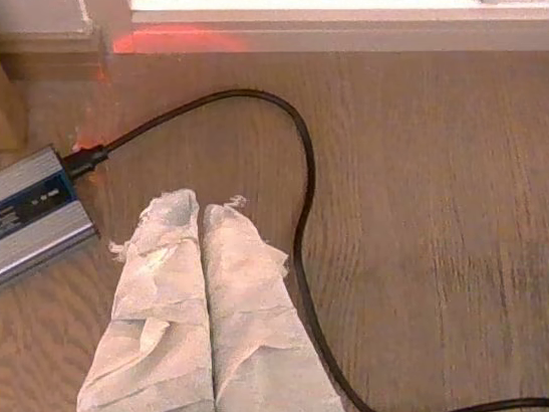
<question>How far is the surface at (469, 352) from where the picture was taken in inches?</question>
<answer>28.3</answer>
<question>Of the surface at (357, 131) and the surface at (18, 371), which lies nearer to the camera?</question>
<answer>surface at (18, 371)</answer>
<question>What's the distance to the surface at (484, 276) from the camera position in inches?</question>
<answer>29.5</answer>
